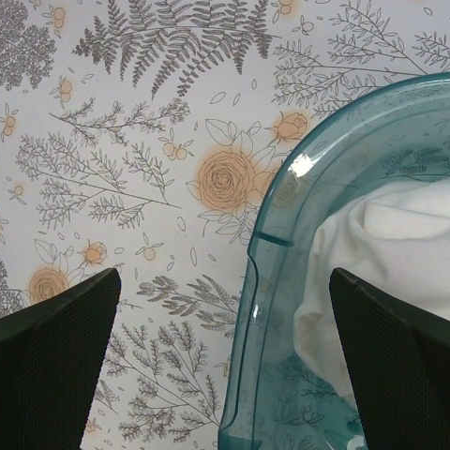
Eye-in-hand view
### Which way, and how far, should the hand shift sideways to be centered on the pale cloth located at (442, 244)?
Right by 0.091 m.

